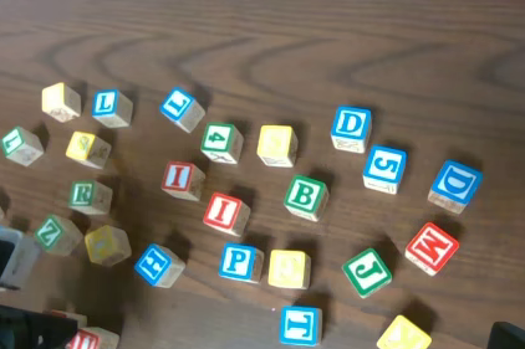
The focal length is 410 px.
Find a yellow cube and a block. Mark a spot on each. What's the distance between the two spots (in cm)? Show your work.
Yellow cube: pixel (404, 340), depth ≈ 30.6 cm
Block: pixel (433, 247), depth ≈ 31.5 cm
Offset in the image plane ≈ 7.5 cm
Depth offset = 31.5 - 30.6 = 0.9 cm
Straight-line distance = √(offset in the image plane² + depth offset²) = √(7.5² + 0.9²) = 7.6 cm
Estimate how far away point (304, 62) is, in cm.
42.2
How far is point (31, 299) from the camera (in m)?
0.45
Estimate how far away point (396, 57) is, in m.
0.40
